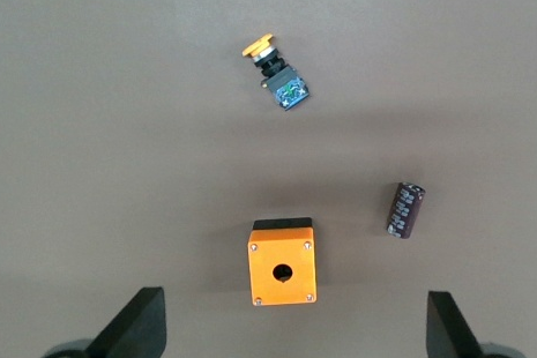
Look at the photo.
would the orange box located at (282, 244) be more than 3 cm across
True or false?
true
